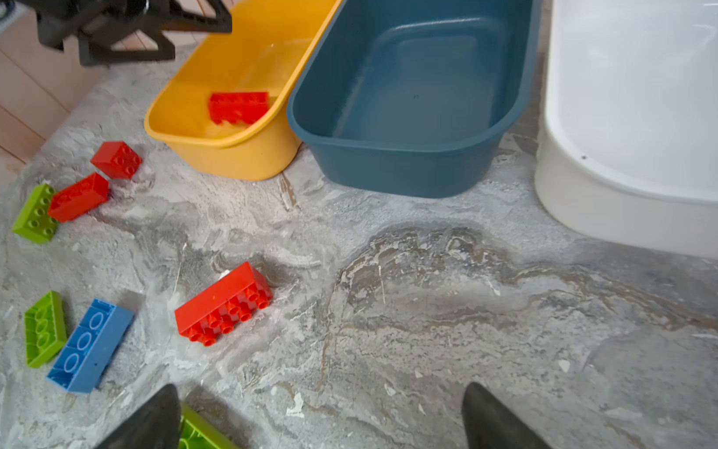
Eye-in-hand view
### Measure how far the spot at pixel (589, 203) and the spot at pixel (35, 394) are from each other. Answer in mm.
It's about 448 mm.

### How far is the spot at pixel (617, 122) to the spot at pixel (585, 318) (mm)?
Around 149 mm, point to point.

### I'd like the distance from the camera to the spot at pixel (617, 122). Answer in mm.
Roughly 248 mm from the viewpoint.

